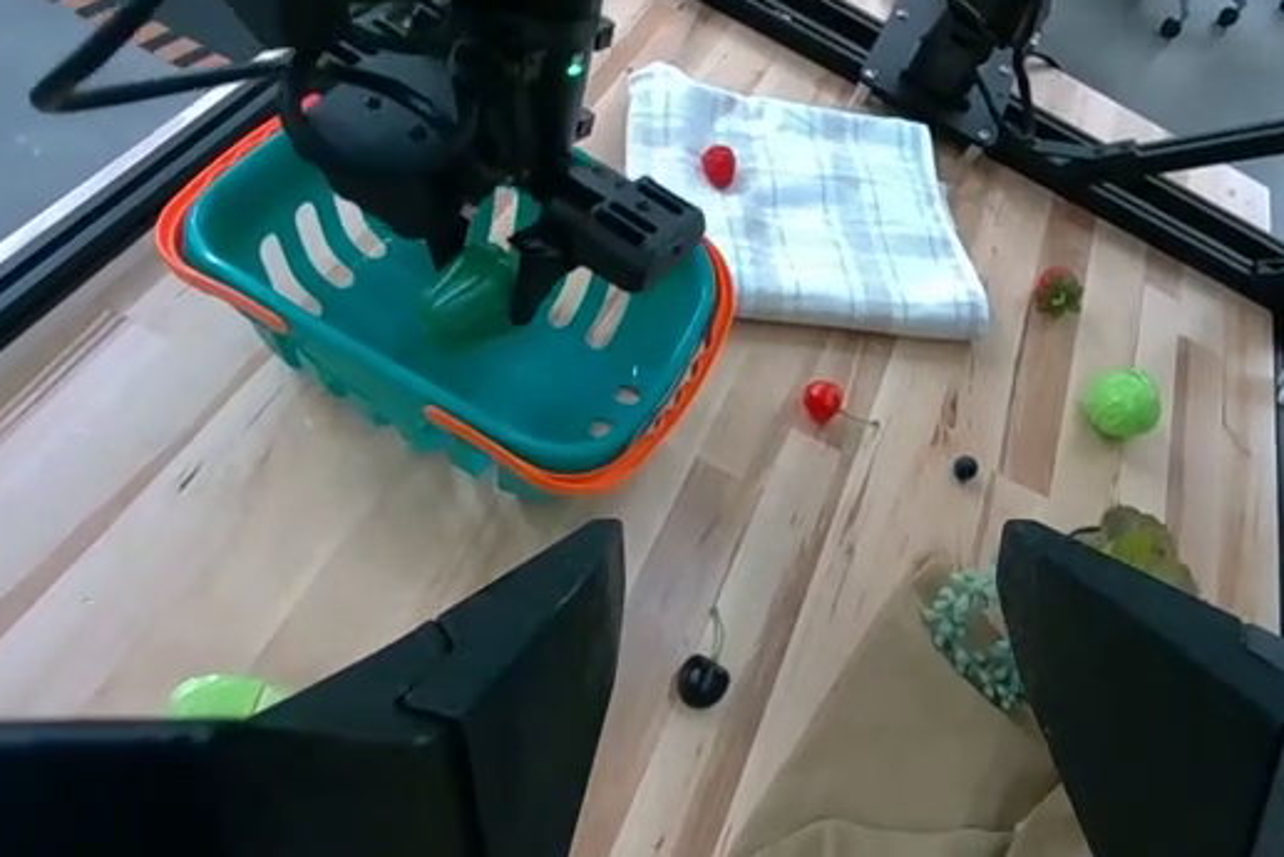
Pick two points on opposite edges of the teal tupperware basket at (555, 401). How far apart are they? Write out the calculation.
Real span ≈ 23.9 cm
Edge pixels: (158, 242), (697, 392)
Span in the image = √((697 − 158)² + (392 − 242)²) = 559 px
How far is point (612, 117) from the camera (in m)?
0.585
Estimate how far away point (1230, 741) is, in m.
0.064
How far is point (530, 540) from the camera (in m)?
0.416
